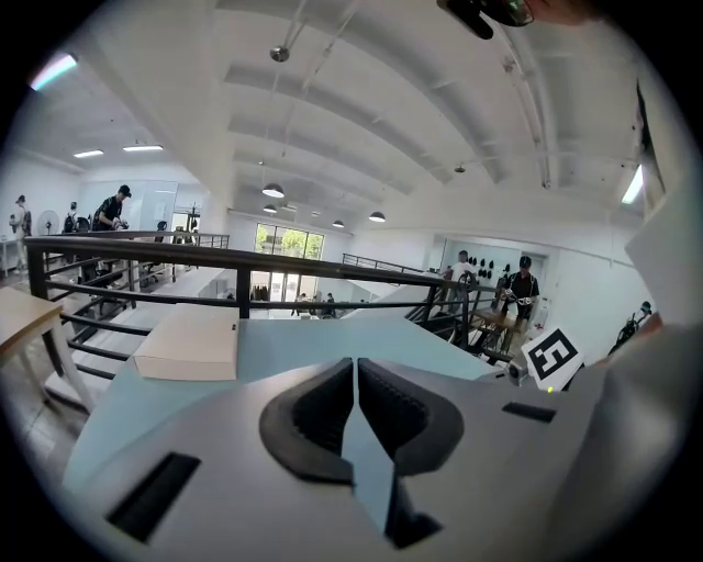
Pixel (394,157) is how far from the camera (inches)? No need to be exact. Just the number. 141
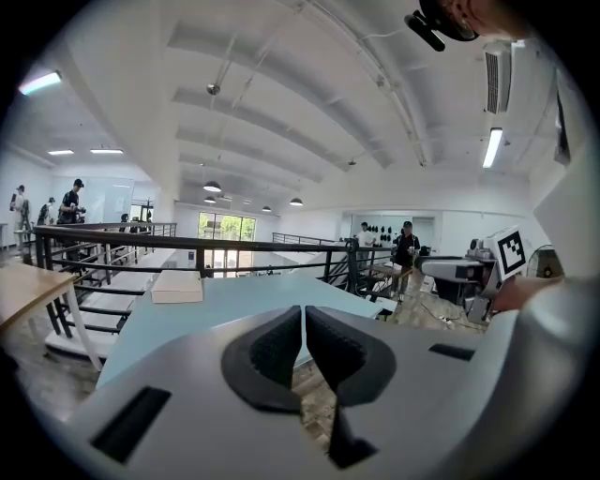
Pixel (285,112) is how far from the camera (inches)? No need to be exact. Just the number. 100
